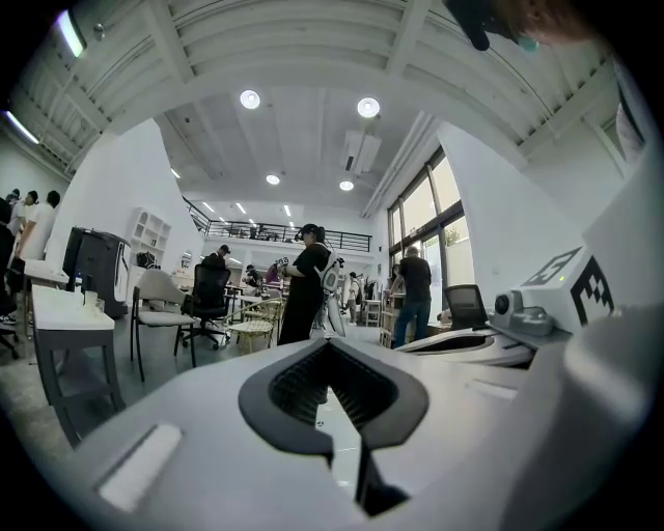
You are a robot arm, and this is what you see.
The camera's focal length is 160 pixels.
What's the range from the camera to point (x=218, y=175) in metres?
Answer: roughly 5.92 meters
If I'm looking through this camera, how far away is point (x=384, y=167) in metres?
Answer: roughly 4.90 meters
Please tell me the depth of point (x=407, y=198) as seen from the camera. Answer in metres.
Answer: roughly 4.69 meters
